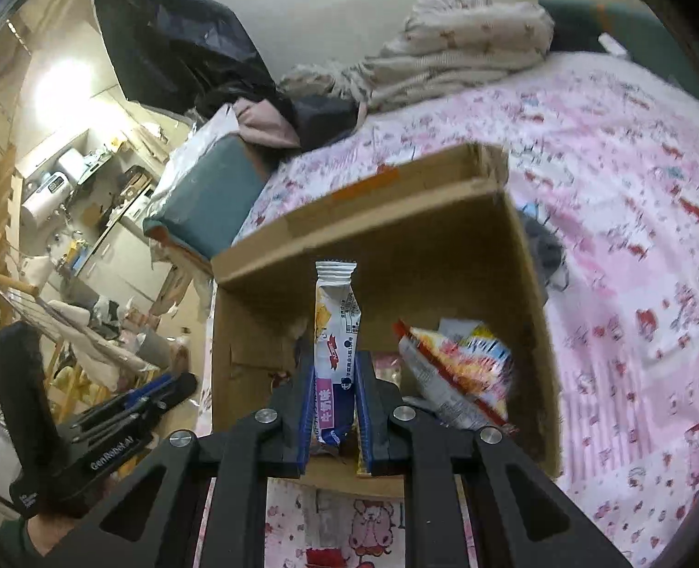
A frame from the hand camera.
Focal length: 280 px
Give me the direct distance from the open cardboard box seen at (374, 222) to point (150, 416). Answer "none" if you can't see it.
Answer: 0.200 meters
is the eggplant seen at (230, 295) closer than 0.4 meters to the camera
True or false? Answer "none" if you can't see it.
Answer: none
